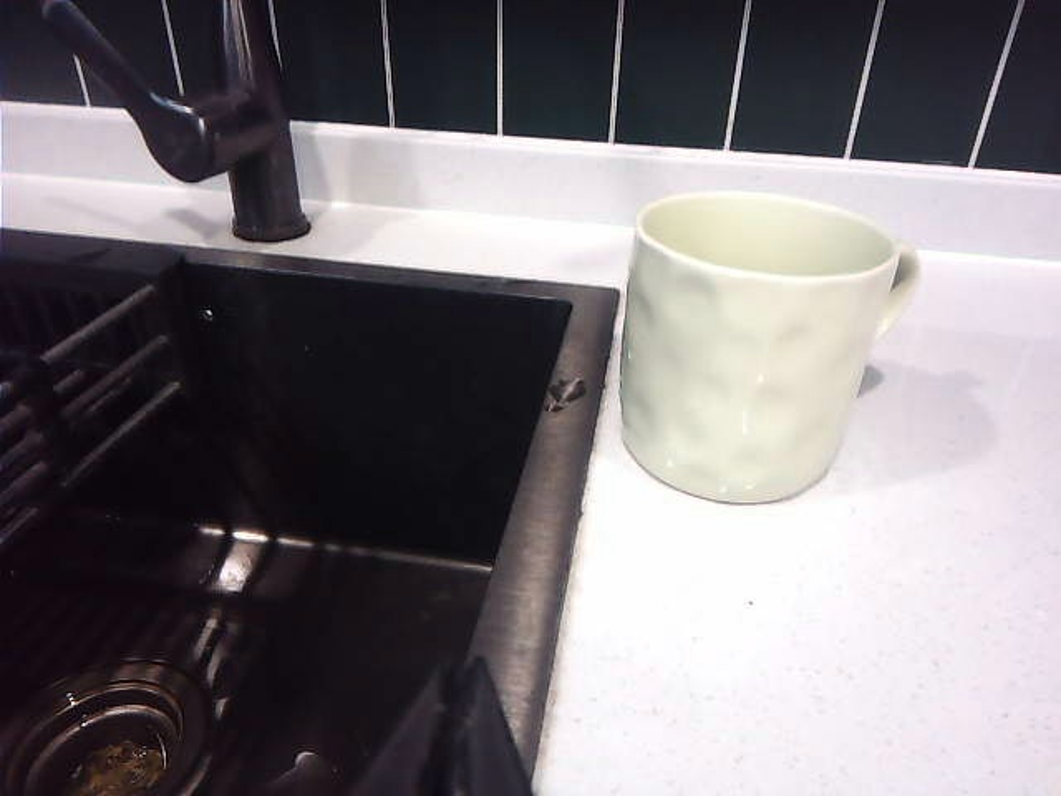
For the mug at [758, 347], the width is 8.4 cm.
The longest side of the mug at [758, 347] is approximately 12.2 cm.
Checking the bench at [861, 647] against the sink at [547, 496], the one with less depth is the bench.
